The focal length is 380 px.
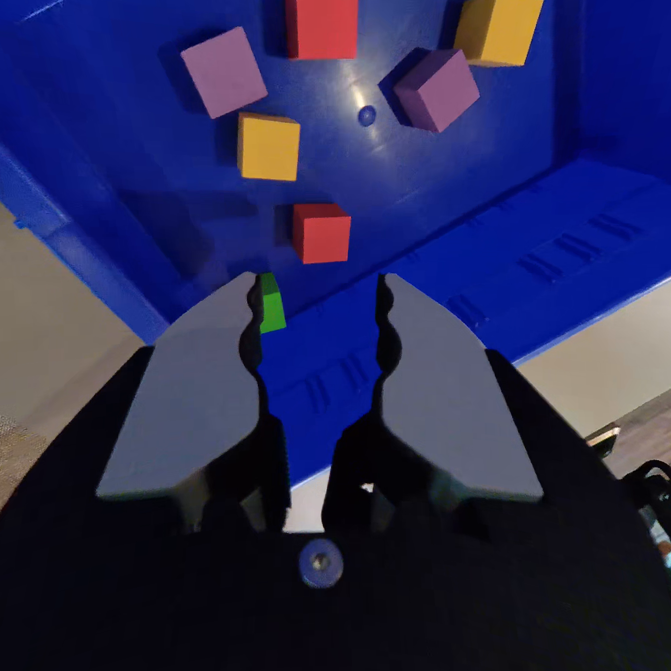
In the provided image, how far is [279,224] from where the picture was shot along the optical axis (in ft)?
0.685

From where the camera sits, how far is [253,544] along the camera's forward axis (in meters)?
0.054

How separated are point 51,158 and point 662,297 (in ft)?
1.624

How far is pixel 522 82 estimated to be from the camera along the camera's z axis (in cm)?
20.6

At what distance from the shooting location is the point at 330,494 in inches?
5.56

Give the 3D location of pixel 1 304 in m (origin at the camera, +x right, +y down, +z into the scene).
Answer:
(-0.173, -0.017, 0.186)

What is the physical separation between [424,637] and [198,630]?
26mm

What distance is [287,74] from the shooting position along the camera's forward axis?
0.166 metres

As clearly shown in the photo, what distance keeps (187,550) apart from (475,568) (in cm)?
3.9

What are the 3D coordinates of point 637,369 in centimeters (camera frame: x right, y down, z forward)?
(34.1, 3.3, 44.9)

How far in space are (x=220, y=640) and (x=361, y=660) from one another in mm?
16

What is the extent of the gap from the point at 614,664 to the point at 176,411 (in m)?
0.073

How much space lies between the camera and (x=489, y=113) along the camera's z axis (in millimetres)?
210

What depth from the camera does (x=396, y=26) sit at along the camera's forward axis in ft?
0.554

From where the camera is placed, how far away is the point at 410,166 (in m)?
0.214

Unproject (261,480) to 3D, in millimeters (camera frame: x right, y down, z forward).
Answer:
(-15, 28, 79)

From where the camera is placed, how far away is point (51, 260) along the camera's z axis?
0.182m
